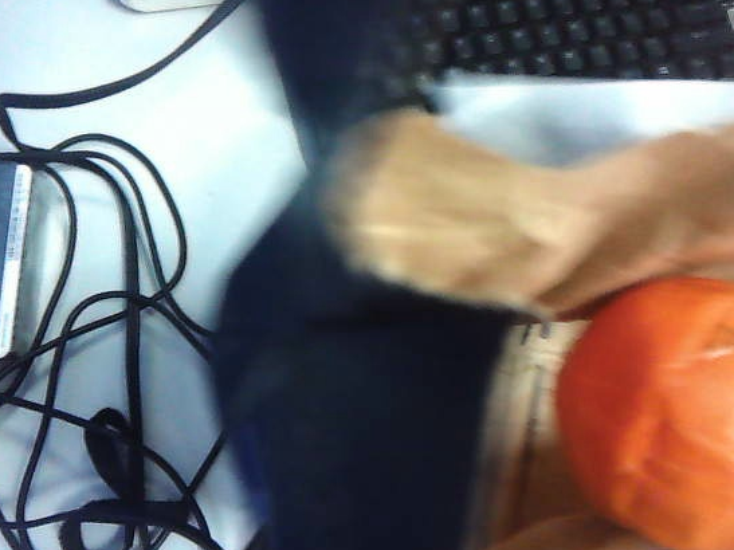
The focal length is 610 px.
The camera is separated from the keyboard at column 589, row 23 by 40.2 cm.
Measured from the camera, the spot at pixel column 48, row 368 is 33.2 cm away.
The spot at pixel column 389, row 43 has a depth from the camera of 38.2 cm.
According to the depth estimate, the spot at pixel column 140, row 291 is 35.1 cm from the camera.
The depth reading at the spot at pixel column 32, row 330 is 33.6 cm.
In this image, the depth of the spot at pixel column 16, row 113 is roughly 37.4 cm.
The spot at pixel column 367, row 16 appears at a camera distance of 38.6 cm.
